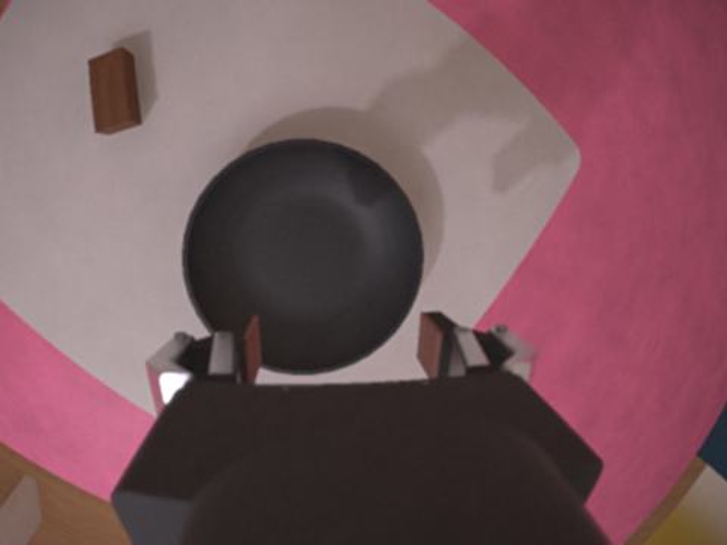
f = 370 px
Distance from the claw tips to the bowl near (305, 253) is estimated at 8cm.
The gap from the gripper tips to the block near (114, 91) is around 18cm.
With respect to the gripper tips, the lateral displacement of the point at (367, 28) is 2cm to the right.
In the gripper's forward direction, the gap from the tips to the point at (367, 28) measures 8cm.
